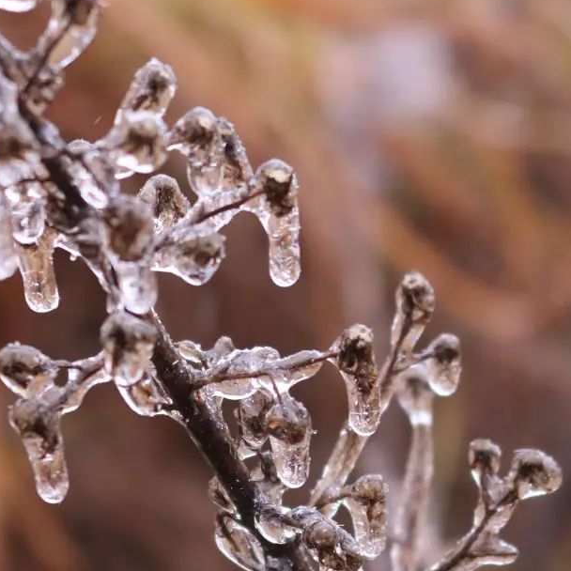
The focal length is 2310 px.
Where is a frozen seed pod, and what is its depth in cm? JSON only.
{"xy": [281, 221], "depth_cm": 23.6}
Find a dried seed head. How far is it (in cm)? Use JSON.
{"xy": [360, 377], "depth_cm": 23.3}
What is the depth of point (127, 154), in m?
0.217
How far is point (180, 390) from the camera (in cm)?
22.6
